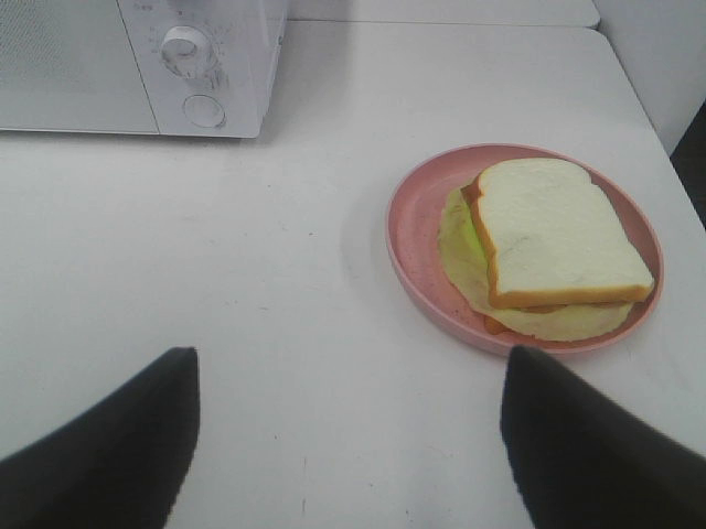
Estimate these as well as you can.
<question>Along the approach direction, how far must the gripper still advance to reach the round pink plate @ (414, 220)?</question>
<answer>13 in</answer>
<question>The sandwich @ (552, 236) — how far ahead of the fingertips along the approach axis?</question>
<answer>10 in</answer>
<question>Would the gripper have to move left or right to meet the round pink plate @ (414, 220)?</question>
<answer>Right</answer>
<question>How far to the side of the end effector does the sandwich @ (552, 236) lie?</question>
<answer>Right by 6 in</answer>
